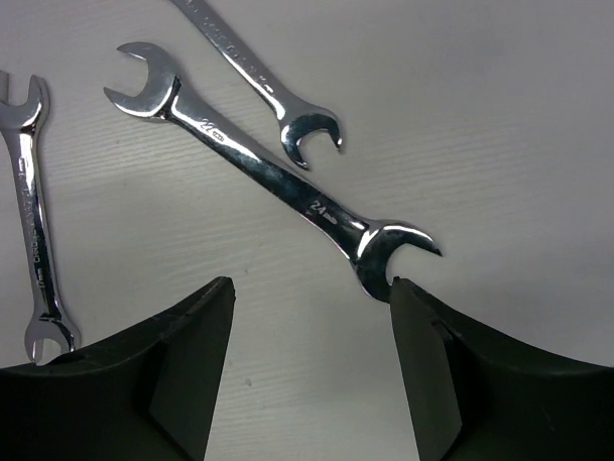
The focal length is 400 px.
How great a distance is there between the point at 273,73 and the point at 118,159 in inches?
4.15

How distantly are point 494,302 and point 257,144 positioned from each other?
16.0cm

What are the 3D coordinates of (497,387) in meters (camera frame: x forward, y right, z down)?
(0.062, 0.030, 0.025)

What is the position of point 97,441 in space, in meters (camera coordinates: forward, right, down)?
(0.061, -0.033, 0.033)

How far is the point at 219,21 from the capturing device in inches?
8.86

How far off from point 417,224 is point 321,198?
5.6cm

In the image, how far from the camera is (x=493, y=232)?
21.9 centimetres

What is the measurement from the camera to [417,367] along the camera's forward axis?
11.0cm

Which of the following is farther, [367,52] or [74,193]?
[74,193]

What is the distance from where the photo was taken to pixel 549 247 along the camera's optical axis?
21.6 cm

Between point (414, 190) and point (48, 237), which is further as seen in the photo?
point (48, 237)

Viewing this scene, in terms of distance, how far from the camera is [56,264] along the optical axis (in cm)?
24.4

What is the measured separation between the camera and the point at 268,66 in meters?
0.23

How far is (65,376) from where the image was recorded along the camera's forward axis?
0.06 m

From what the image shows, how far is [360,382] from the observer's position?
0.23 metres

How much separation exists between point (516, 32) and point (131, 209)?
23.9 cm

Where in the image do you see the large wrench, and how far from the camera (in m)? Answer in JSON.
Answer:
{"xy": [263, 178], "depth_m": 0.227}
